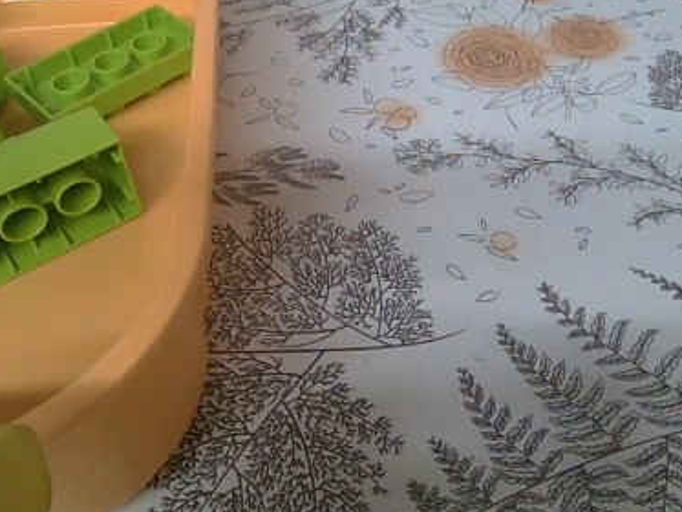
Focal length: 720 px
camera range gap the surface at <512, 33> over the surface at <52, 114>: 38 millimetres.
the green bricks at <4, 202> / the surface at <512, 33> distance: 198 millimetres.
closest between the surface at <492, 448> and the surface at <61, 472>: The surface at <61, 472>.
